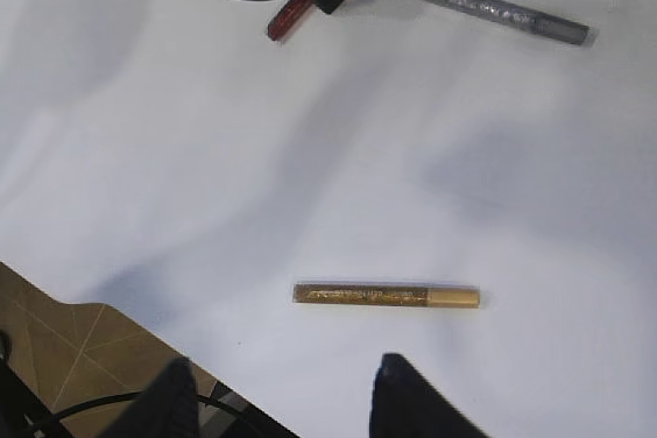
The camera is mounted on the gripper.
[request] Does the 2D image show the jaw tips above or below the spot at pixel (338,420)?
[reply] Above
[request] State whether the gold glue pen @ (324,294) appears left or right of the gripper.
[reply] Right
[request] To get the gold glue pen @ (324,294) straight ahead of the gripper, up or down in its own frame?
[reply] Down
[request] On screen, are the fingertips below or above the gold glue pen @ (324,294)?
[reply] Below
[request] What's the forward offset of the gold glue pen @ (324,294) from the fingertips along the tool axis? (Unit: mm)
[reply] 263 millimeters
